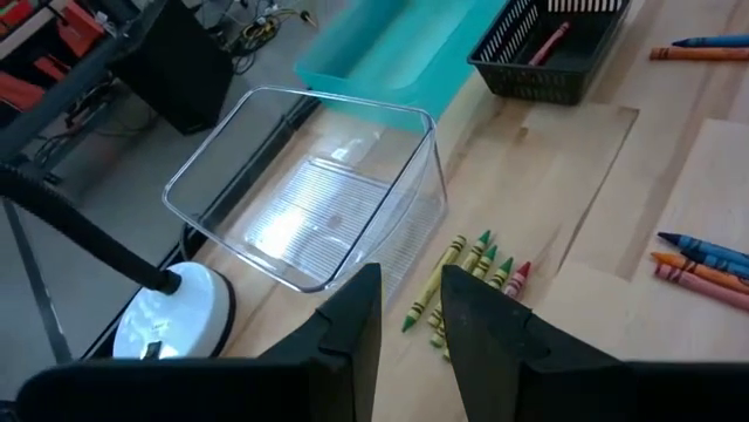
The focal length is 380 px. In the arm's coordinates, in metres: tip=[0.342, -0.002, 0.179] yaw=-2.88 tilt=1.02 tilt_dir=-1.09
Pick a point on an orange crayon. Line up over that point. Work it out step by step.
Orange crayon: pixel (723, 279)
Where the gripper would land: (490, 399)
Error right in the image ≈ 0.153 m
Error up in the image ≈ 0.055 m
Image right, in the arm's axes = (cos(yaw), sin(yaw)) = (cos(-2.88), sin(-2.88)) = (-0.966, -0.259)
Image up, in the arm's axes = (-sin(yaw), cos(yaw)) = (0.259, -0.966)
Move = error right * image right + error up * image up = 0.153 * (-0.966, -0.259) + 0.055 * (0.259, -0.966) = (-0.134, -0.093) m
New position = tip + move = (0.342, -0.002) + (-0.134, -0.093) = (0.208, -0.095) m
Length of the move = sqrt((-0.134)^2 + (-0.093)^2) = 0.163 m
Lined up before moving (within 0.02 m)? 0.163 >= 0.02, so no
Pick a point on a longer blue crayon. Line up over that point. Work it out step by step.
Longer blue crayon: pixel (685, 242)
Where the gripper would land: (490, 399)
Error right in the image ≈ 0.144 m
Error up in the image ≈ 0.084 m
Image right, in the arm's axes = (cos(yaw), sin(yaw)) = (cos(-2.88), sin(-2.88)) = (-0.966, -0.259)
Image up, in the arm's axes = (-sin(yaw), cos(yaw)) = (0.259, -0.966)
Move = error right * image right + error up * image up = 0.144 * (-0.966, -0.259) + 0.084 * (0.259, -0.966) = (-0.117, -0.118) m
New position = tip + move = (0.342, -0.002) + (-0.117, -0.118) = (0.225, -0.120) m
Length of the move = sqrt((-0.117)^2 + (-0.118)^2) = 0.166 m
Lined up before moving (within 0.02 m)? 0.166 >= 0.02, so no
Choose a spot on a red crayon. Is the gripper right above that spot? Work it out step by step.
Red crayon: pixel (542, 54)
Where the gripper would land: (490, 399)
Error right in the image ≈ 0.110 m
Error up in the image ≈ 0.314 m
Image right, in the arm's axes = (cos(yaw), sin(yaw)) = (cos(-2.88), sin(-2.88)) = (-0.966, -0.259)
Image up, in the arm's axes = (-sin(yaw), cos(yaw)) = (0.259, -0.966)
Move = error right * image right + error up * image up = 0.110 * (-0.966, -0.259) + 0.314 * (0.259, -0.966) = (-0.025, -0.332) m
New position = tip + move = (0.342, -0.002) + (-0.025, -0.332) = (0.317, -0.334) m
Length of the move = sqrt((-0.025)^2 + (-0.332)^2) = 0.333 m
Lined up (within 0.02 m)? 0.333 >= 0.02, so no
